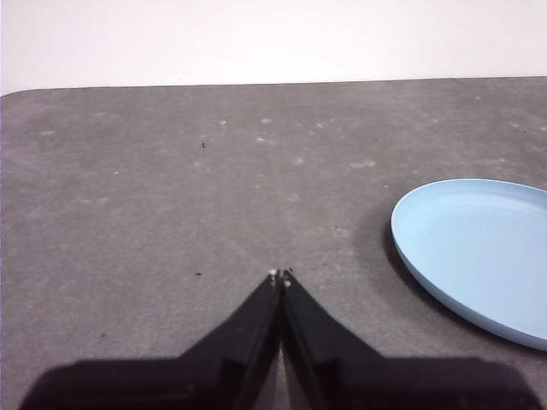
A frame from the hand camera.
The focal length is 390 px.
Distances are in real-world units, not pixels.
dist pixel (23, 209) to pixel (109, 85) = 42 cm
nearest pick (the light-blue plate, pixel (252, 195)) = the light-blue plate
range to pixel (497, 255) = 33 cm
